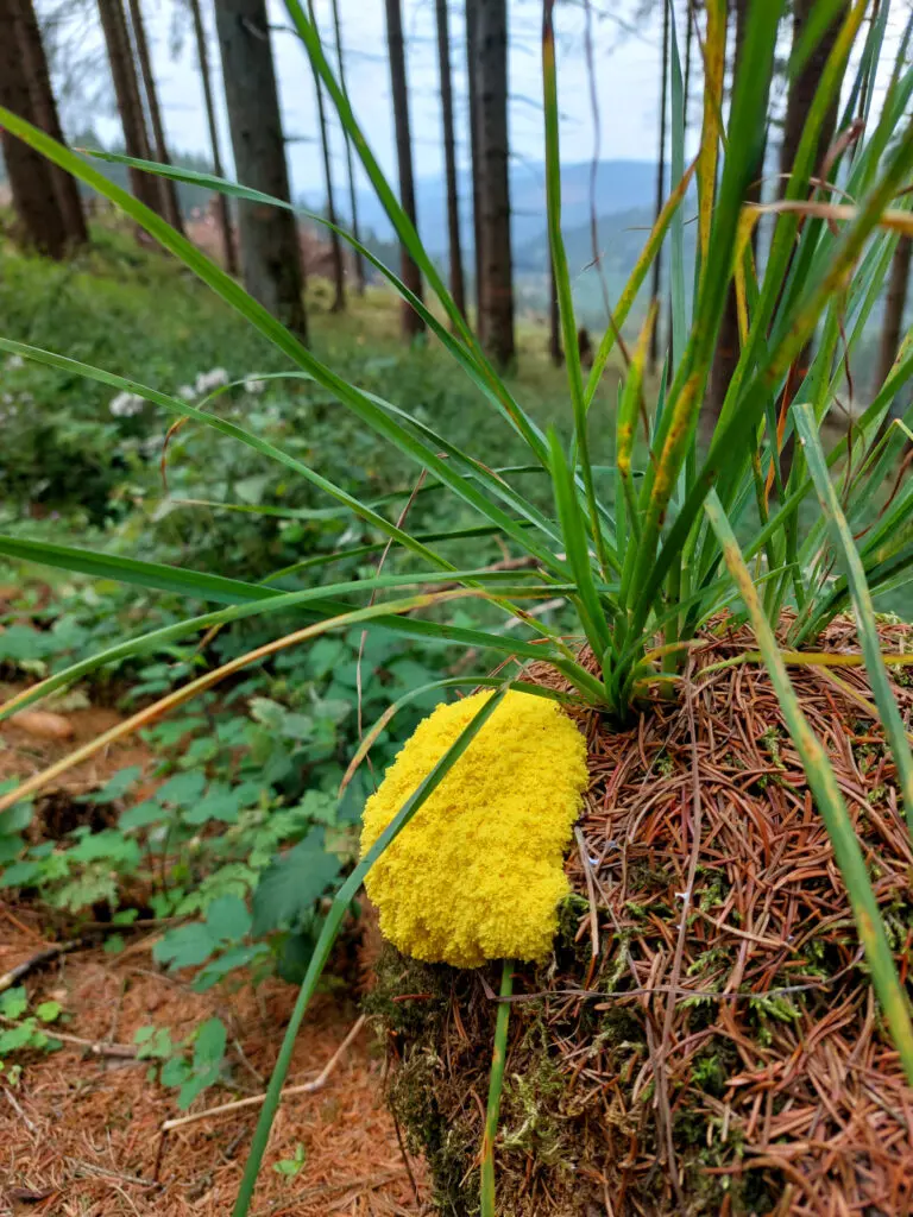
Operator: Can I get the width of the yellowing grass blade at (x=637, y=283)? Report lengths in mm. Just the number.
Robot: 5
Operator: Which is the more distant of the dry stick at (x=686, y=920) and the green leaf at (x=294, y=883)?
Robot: green leaf
